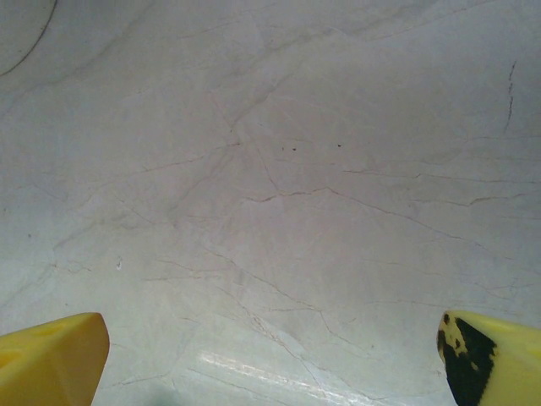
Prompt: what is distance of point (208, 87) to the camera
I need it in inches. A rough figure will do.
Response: About 11 inches.

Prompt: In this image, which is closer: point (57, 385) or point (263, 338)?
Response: Point (57, 385) is nearer the lens.

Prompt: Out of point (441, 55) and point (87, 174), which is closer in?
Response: Point (441, 55).

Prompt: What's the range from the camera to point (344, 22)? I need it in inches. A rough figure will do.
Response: Estimated at 10 inches.

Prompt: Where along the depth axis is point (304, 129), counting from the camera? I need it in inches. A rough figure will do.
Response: The camera is 10 inches from point (304, 129).

